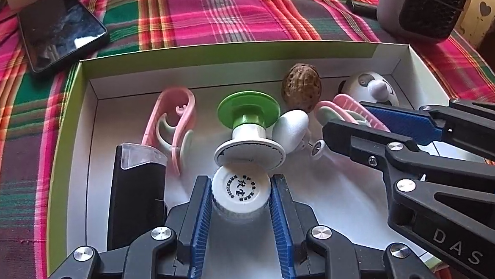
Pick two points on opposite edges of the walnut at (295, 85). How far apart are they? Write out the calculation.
True size ≈ 2.4 cm
Edge pixels: (281, 83), (321, 91)
Apparent size = √((321 − 281)² + (91 − 83)²) = 41 px
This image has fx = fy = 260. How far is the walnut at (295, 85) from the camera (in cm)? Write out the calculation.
Distance from the camera = focal length × true size / apparent size = 260 × 2.4 / 41 = 15.2 cm
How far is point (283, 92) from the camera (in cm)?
15.5
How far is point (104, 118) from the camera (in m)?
0.148
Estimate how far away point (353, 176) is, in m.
0.142
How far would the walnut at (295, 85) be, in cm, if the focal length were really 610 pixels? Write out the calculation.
Distance from the camera = focal length × true size / apparent size = 610 × 2.4 / 41 = 35.7 cm
